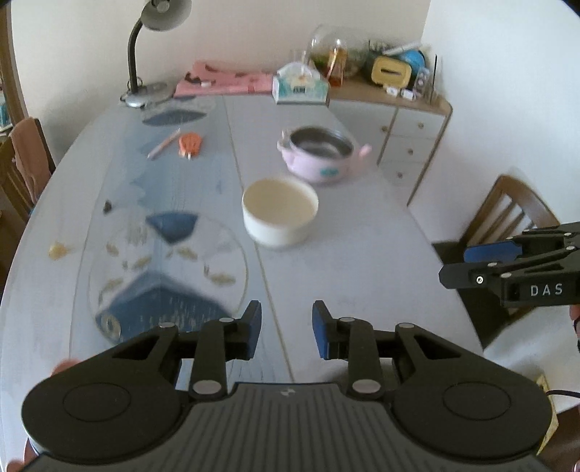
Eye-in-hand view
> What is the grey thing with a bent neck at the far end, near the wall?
A desk lamp
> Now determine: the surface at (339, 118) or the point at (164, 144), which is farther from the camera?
the surface at (339, 118)
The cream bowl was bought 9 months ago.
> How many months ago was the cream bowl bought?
The cream bowl was bought 9 months ago.
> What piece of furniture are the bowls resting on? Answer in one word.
Table
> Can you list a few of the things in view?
Two bowls, a lamp, a tissue box, chairs, drawers, a pink cloth
